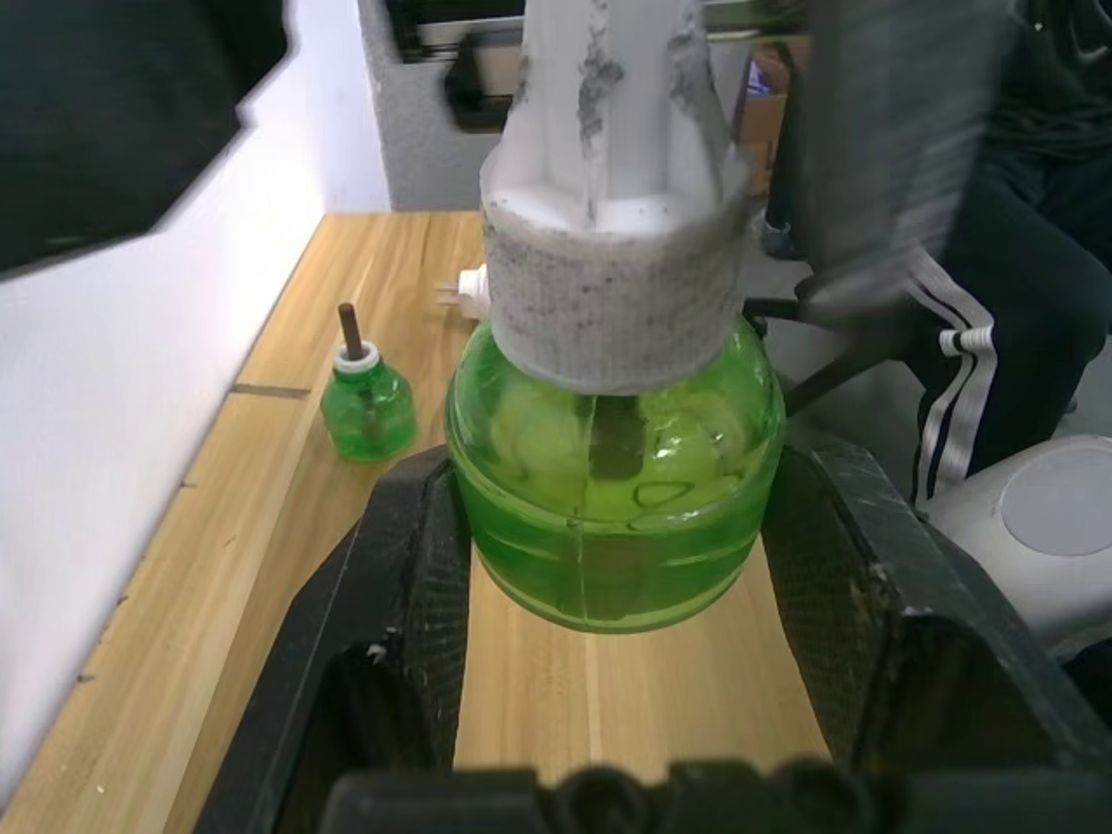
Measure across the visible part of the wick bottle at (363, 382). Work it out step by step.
Actual span ~ 7.9 cm
Edge pixels: (349, 303), (377, 460)
Span in the image = sqrt((377 - 349)**2 + (460 - 303)**2) = 159 px
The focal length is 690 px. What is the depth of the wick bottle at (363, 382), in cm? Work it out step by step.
Distance = focal length * actual span / span in the image = 690 * 7.9 / 159 = 34.3 cm
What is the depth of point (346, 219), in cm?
55.1
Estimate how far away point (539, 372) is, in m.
0.070
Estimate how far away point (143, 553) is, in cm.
30.9
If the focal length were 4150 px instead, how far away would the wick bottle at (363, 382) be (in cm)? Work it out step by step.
Distance = focal length * actual span / span in the image = 4150 * 7.9 / 159 = 206.2 cm
